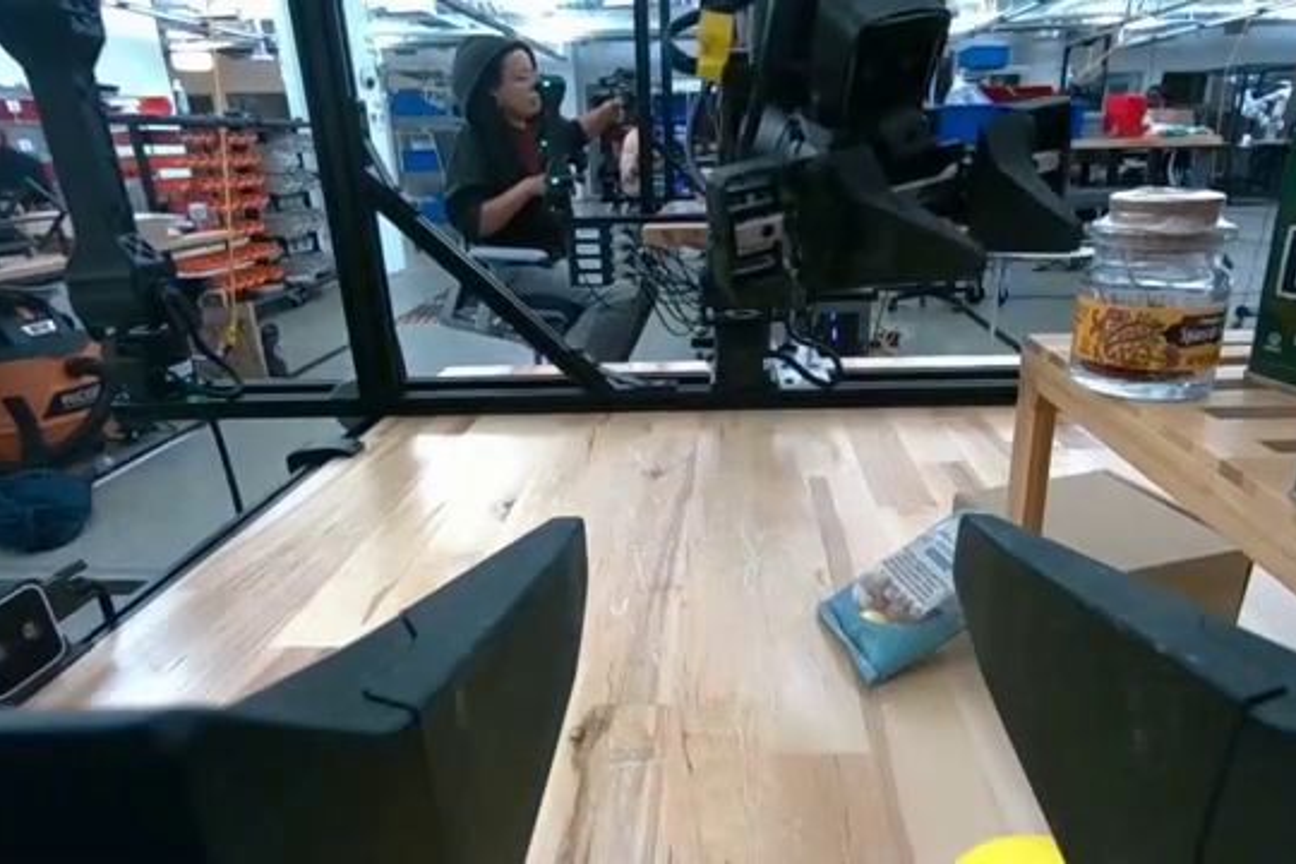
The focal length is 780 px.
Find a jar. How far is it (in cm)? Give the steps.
Pixel: (1150, 310)
Edges: (1140, 399), (1166, 187)
Size in pixels = √((1166 − 1140)² + (399 − 187)²) = 214 px
True size ≈ 6.4 cm
Distance = focal length × true size ÷ size in pixels = 780 × 6.4 ÷ 214 = 23.3 cm
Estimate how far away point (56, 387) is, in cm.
288.9
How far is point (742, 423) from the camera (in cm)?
75.3
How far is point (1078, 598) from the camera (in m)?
0.079
